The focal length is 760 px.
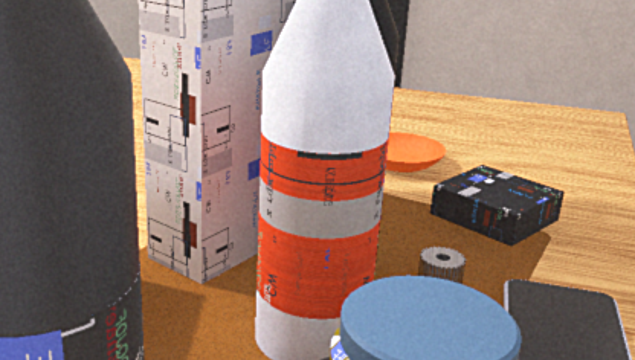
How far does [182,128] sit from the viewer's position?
53.7 cm

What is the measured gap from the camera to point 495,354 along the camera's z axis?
1.032 feet

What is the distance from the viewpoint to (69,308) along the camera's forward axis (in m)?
0.252

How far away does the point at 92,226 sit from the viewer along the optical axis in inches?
9.78

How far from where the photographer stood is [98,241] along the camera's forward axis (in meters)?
0.253

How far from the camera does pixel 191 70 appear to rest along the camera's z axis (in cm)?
51.5

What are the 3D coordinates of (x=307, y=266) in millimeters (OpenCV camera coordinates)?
(-7, 52, 459)

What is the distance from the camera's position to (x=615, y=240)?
0.695 meters

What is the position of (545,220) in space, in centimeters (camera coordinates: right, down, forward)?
(19.7, 3.6, 70.1)

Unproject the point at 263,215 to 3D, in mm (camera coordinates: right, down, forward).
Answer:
(-34, 22, 470)

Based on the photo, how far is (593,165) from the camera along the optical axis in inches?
33.81

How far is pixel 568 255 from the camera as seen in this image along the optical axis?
2.176 feet
